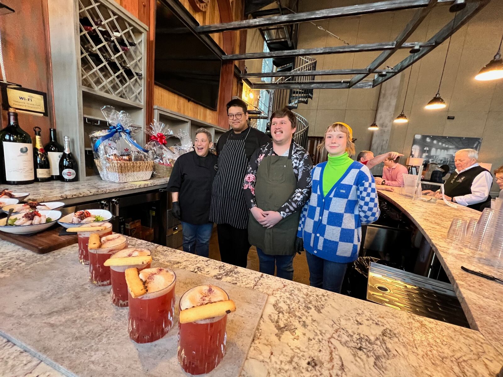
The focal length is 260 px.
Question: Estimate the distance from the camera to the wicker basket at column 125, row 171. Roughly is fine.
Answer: Approximately 6 ft.

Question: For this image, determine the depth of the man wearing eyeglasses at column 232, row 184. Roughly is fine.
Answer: Approximately 6 ft.

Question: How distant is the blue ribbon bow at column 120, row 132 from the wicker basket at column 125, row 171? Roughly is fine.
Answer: Approximately 1 ft.

